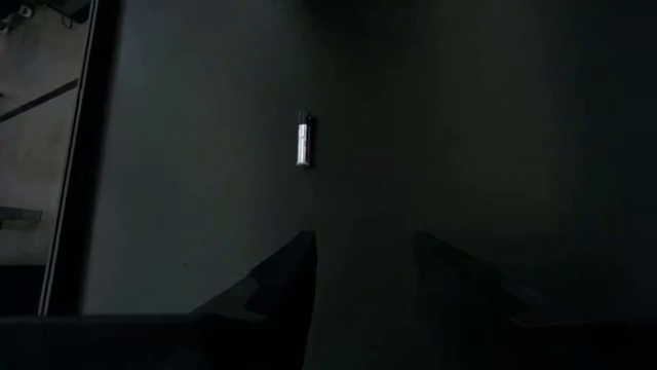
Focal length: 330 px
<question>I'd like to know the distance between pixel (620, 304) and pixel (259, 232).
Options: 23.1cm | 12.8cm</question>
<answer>23.1cm</answer>
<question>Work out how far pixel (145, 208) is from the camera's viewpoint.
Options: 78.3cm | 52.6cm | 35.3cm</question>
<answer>35.3cm</answer>
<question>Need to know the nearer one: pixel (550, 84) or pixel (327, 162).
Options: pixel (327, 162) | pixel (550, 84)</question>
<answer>pixel (550, 84)</answer>
